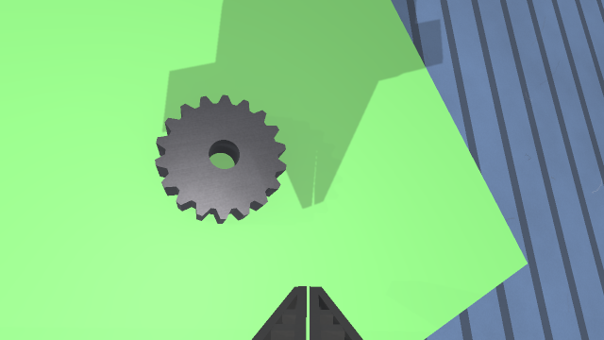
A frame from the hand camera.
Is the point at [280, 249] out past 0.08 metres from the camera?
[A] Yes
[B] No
A
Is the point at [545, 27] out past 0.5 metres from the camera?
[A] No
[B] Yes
A
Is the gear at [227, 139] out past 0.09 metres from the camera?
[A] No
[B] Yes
B
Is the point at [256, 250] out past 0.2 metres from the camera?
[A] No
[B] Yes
A
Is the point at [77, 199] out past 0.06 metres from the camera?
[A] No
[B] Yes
B
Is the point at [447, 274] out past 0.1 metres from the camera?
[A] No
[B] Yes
B
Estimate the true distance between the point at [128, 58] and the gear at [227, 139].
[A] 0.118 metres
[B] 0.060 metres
B
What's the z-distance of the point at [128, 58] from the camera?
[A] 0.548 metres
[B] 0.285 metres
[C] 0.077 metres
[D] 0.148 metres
D
